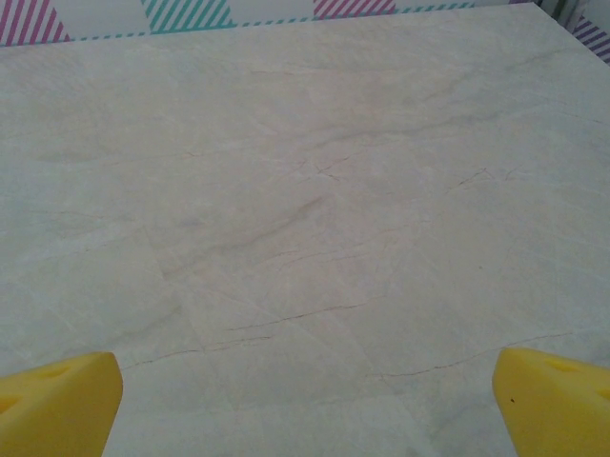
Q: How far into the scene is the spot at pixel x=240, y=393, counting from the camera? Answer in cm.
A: 15.1
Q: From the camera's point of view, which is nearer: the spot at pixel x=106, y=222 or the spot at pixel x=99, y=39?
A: spot at pixel x=106, y=222
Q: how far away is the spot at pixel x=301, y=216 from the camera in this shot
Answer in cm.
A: 20.9
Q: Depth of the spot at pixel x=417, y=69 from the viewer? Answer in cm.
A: 30.3
